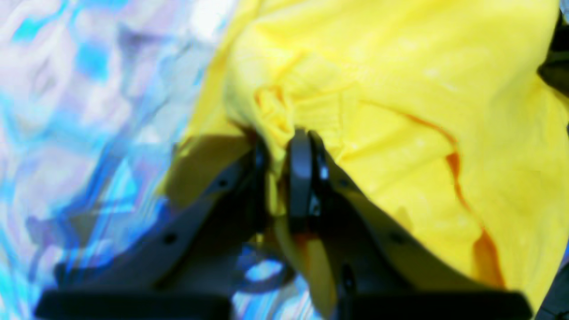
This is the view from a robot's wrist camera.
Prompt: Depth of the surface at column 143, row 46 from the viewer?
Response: 10.6 cm

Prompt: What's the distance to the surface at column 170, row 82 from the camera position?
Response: 11.0 cm

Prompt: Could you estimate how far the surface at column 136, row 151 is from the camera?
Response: 11.3 cm

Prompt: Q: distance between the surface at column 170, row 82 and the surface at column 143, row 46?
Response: 1.8 cm

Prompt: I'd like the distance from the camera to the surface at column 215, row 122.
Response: 11.5 cm

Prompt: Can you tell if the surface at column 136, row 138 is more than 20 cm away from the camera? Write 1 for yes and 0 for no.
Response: 0

